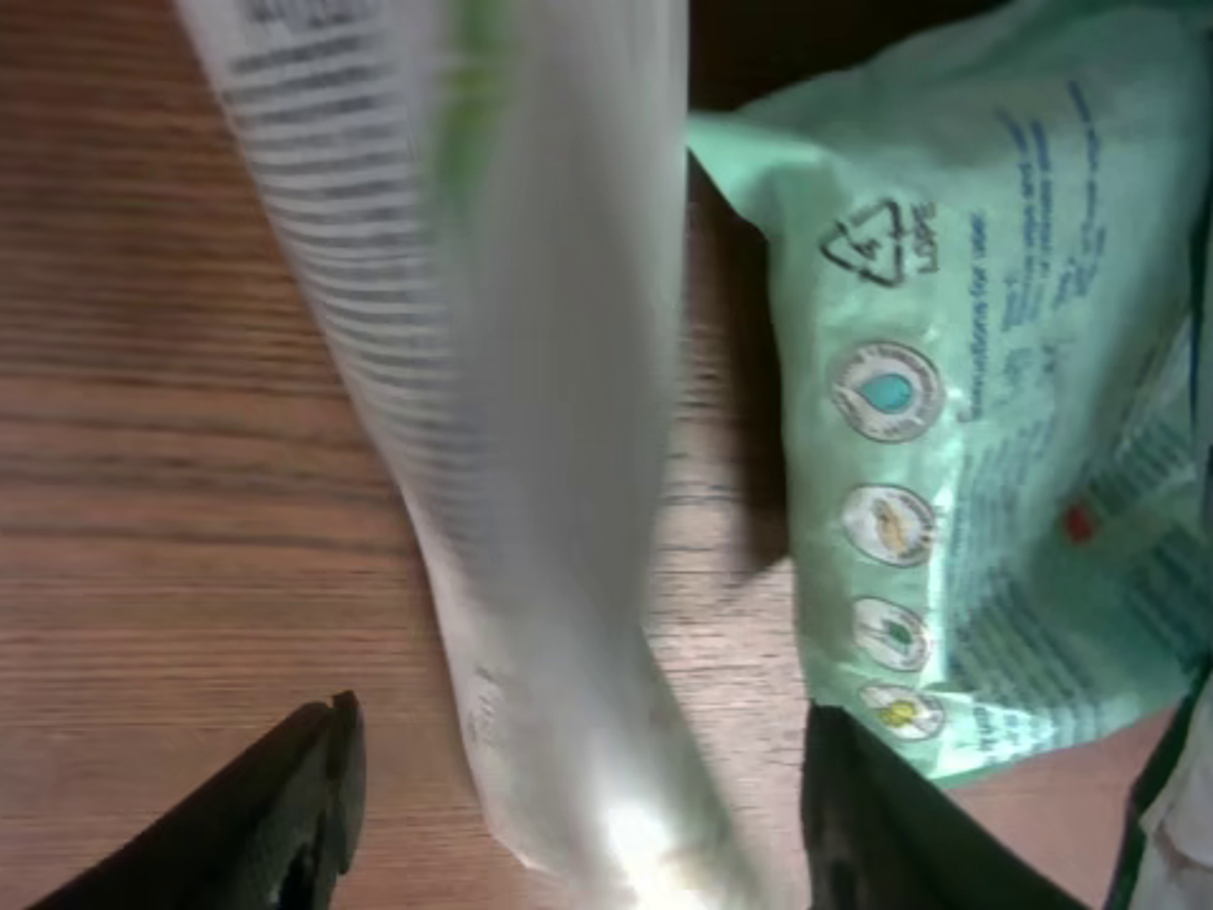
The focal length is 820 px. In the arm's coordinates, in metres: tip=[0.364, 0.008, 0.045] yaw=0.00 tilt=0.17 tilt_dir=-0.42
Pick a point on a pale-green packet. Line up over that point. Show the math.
Pale-green packet: at (969, 178)
Where the gripper would land: (521, 541)
Offset right in the picture ≈ 0.051 m
Offset up in the picture ≈ 0.059 m
Picture right, in the arm's axes = (cos(yaw), sin(yaw)) = (cos(0.00), sin(0.00)) = (1.000, 0.000)
Picture up, in the arm's axes = (-sin(yaw), cos(yaw)) = (0.000, 1.000)
Move = offset right · picture right + offset up · picture up = 0.051 · (1.000, 0.000) + 0.059 · (0.000, 1.000) = (0.051, 0.059) m
Goal = tip + move = (0.364, 0.008) + (0.051, 0.059) = (0.415, 0.067) m
Length of the move = √(0.051² + 0.059²) = 0.078 m
Lined up before the move (within 0.02 m)? 0.078 ≥ 0.02, so no
